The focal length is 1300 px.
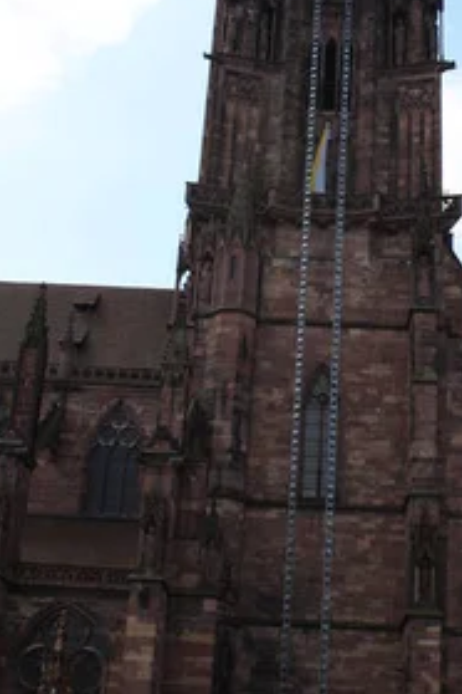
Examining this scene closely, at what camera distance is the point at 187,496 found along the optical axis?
96.2 feet

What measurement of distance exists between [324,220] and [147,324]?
8183 mm

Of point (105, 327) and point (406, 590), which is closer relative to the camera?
point (406, 590)

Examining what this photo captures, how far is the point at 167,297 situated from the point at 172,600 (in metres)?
15.1

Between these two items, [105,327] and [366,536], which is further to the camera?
[105,327]

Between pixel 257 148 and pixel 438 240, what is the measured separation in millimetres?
5862

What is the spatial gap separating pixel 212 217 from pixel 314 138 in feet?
13.9

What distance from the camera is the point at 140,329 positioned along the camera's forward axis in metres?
39.9

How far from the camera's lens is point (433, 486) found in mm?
30143

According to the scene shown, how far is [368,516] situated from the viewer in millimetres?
31195

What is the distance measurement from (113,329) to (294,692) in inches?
553

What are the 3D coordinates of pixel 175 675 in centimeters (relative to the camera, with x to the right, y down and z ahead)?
(-112, 674, 2772)

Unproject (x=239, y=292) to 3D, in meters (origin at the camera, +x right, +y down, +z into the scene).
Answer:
(0.22, -1.36, 32.39)

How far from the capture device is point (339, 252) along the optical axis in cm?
3361

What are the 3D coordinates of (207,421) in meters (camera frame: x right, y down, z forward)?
(-0.54, 1.73, 30.97)

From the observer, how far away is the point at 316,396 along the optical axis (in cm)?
3237

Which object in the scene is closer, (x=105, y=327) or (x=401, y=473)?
(x=401, y=473)

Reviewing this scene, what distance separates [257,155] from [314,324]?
5463 mm

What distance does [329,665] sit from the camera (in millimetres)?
29865

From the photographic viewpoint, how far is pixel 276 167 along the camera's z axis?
3534 centimetres

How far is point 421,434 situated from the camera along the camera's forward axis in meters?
30.7
